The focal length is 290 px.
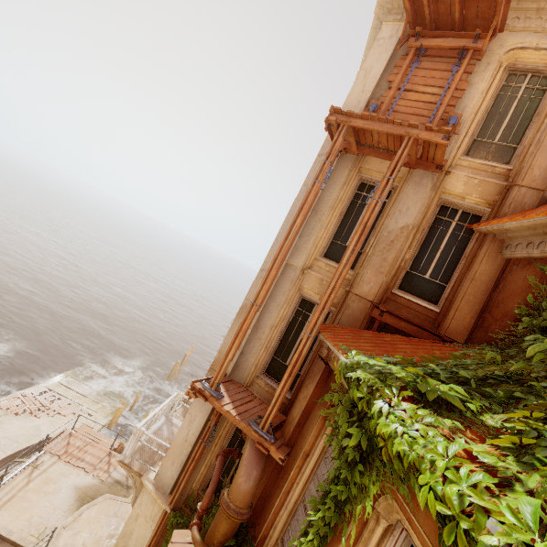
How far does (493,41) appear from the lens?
7662 millimetres

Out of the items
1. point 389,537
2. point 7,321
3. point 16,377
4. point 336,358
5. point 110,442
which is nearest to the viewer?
point 389,537

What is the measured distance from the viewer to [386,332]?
24.4 feet

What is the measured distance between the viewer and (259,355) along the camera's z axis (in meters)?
8.52

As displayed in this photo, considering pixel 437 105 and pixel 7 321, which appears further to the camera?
pixel 7 321

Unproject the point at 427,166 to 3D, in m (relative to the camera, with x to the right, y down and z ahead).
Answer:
(3.81, -2.65, 7.31)

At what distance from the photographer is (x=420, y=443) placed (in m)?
2.48

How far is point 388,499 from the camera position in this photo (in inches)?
140

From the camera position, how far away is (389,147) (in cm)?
754

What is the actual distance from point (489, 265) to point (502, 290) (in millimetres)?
692

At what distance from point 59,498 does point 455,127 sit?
61.8ft

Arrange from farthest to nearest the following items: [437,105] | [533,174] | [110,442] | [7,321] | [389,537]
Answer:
[7,321] → [110,442] → [437,105] → [533,174] → [389,537]

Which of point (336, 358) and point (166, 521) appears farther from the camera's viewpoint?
point (166, 521)

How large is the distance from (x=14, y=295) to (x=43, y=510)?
40987 mm

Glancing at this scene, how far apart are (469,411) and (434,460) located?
3.42 ft

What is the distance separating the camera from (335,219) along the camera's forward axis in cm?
862

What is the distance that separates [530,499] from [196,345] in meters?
58.5

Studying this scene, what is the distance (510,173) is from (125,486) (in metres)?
18.8

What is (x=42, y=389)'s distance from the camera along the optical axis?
24.7 metres

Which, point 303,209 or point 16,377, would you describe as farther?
point 16,377

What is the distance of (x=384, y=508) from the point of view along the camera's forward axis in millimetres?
3598

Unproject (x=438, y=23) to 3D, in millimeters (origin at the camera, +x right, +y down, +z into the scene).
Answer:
(4459, -6763, 8006)

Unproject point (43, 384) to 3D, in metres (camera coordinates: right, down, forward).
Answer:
(-20.50, 9.89, 25.83)
